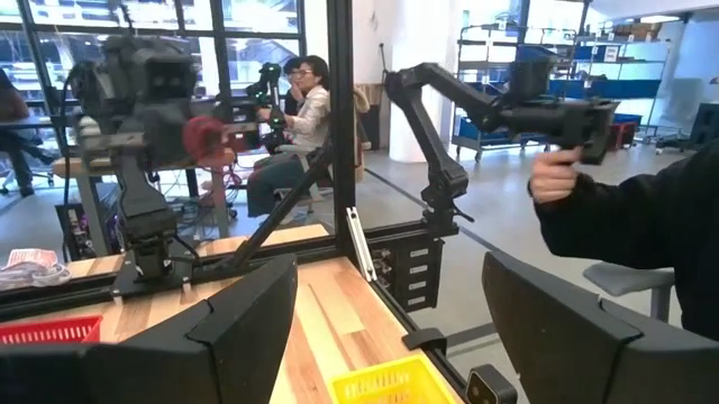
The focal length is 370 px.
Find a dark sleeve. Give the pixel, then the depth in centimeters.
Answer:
(629,219), 51.6 centimeters

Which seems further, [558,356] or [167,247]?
[167,247]

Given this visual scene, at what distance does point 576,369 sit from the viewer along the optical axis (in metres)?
0.068

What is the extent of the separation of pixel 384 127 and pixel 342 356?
174.84 inches

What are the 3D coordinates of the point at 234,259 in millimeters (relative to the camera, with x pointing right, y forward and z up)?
(-243, 691, -103)

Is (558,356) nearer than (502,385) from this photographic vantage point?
Yes

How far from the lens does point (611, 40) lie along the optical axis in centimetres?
466.4

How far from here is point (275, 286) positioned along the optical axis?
84 mm

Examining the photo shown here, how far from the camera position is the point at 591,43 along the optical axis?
467.9 centimetres

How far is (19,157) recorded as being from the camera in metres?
3.103

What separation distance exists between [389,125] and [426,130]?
4.054m

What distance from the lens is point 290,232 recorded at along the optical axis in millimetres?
860

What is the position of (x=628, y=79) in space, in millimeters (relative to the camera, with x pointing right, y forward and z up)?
(3547, 4784, 1686)

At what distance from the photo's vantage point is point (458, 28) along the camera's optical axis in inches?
171.13

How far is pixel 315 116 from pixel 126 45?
1.901 meters

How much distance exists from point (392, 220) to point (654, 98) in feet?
14.408

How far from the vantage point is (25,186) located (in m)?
3.257

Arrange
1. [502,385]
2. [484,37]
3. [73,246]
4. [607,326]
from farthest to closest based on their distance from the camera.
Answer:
[484,37] > [73,246] > [502,385] > [607,326]
